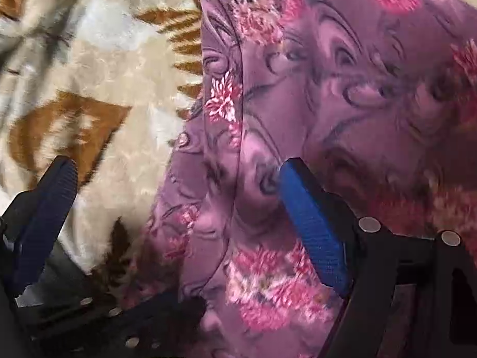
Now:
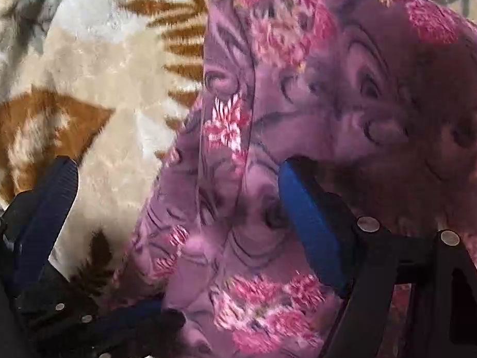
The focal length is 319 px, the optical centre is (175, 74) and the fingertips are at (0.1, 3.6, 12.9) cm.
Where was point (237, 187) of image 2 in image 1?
[236, 156]
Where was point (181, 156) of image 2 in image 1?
[189, 139]
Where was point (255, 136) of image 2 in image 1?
[246, 106]
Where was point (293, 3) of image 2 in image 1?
out of view
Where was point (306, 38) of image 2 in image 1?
[282, 19]
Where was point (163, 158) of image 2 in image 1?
[174, 143]
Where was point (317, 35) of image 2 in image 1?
[290, 13]
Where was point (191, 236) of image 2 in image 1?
[201, 213]
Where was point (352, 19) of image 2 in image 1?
out of view
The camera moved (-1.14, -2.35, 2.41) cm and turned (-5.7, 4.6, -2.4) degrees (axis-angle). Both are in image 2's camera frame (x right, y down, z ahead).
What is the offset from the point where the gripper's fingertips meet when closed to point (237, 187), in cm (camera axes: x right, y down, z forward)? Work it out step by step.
Match in image 1: (236, 156)
Lens distortion: small
Without the rotation = (236, 156) rotated by (5.7, -4.6, 2.4) degrees = (206, 124)
Parallax in y = 124 - 187 = -63 px
Pixels from centre = 124 - 74 = 50 px
Depth = (focal length * move down - pixels from centre * move ahead) / parallax = (319 * (-2.35) - 50 * 2.41) / (-63) = (-749.65 - 120.5) / (-63) = -870.15 / (-63) = 13.8 cm
Right of the camera ~ 2.9 cm
Down from the camera ~ 5.2 cm
From the fingertips = (right, down, depth) - fingertips = (2.9, 5.2, 13.8) - (0.1, 3.6, 12.9) = (2.8, 1.6, 0.9) cm
If I closed now, would that point be between the fingertips? maybe
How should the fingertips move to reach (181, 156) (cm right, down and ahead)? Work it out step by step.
Match in image 1: (189, 139)
Lens distortion: small
Without the rotation = (189, 139) rotated by (5.7, -4.6, 2.4) degrees = (161, 106)
Parallax in y = 106 - 156 = -50 px
Pixels from centre = 106 - 74 = 32 px
Depth = (focal length * move down - pixels from centre * move ahead) / parallax = (319 * (-2.35) - 32 * 2.41) / (-50) = (-749.65 - 77.12) / (-50) = -826.77 / (-50) = 16.5 cm
Right of the camera ~ 0.3 cm
Down from the camera ~ 4.4 cm
From the fingertips = (right, down, depth) - fingertips = (0.3, 4.4, 16.5) - (0.1, 3.6, 12.9) = (0.2, 0.8, 3.6) cm
If I closed now, would that point be between the fingertips? no
